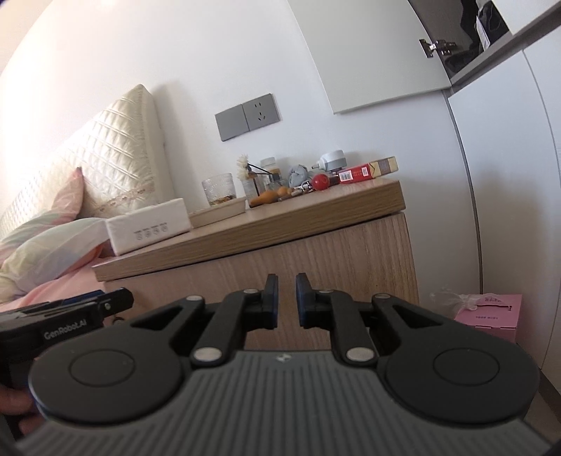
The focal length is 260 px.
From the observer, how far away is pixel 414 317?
0.075 m

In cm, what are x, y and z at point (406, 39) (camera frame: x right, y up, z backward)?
(34.0, 49.8, -54.3)

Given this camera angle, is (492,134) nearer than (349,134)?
Yes

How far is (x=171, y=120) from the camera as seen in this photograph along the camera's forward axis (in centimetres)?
73.0

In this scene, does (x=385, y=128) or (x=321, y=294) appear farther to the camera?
(x=385, y=128)

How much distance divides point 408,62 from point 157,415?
30.85 inches

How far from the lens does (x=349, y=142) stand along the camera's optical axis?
0.655 metres

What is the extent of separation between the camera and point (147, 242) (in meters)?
0.364

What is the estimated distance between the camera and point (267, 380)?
4.8 cm

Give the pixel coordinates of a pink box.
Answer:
(491, 316)

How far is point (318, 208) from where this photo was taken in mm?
222

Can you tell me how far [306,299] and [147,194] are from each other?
669 millimetres

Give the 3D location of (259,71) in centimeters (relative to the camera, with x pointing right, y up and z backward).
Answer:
(-7.5, 41.9, -66.1)

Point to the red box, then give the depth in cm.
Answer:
[368, 169], 33.6 cm

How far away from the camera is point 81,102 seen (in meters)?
0.777

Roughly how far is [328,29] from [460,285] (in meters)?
0.852

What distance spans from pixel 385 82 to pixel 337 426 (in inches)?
28.49

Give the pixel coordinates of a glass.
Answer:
[218, 187]

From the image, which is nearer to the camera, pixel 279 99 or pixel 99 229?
pixel 99 229

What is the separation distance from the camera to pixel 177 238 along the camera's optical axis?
366 mm
